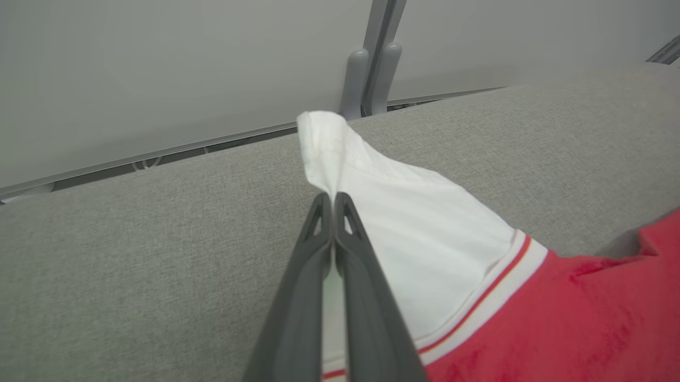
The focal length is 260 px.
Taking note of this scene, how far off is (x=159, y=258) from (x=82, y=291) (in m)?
0.053

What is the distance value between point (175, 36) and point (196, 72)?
0.064m

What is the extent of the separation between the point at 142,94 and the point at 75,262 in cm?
33.8

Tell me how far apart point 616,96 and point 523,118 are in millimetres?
148

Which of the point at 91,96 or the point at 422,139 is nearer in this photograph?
the point at 422,139

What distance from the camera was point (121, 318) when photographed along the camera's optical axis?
0.160 m

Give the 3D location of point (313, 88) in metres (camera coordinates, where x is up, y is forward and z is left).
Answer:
(0.188, 0.515, 0.051)

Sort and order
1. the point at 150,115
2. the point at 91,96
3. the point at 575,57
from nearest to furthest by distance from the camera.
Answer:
the point at 91,96, the point at 150,115, the point at 575,57

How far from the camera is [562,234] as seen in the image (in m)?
0.195

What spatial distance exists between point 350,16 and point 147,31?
290mm

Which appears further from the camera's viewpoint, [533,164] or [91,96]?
[91,96]

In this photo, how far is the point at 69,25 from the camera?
29.7 centimetres

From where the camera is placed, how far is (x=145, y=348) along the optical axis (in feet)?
0.497

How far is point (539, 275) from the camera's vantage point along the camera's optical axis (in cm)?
16.4

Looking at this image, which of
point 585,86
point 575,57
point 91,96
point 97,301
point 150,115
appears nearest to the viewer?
point 97,301

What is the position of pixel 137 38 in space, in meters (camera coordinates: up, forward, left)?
(0.196, 0.338, 0.273)

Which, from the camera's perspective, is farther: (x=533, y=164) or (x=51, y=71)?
(x=51, y=71)

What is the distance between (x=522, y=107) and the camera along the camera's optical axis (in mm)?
270

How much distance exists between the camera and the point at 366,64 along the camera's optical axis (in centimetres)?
49.7

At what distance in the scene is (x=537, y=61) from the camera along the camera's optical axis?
634mm

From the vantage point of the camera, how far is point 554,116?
264mm

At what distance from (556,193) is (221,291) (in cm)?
27.1

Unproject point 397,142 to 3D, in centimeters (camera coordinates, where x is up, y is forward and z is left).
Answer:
(3.7, 23.8, -5.3)
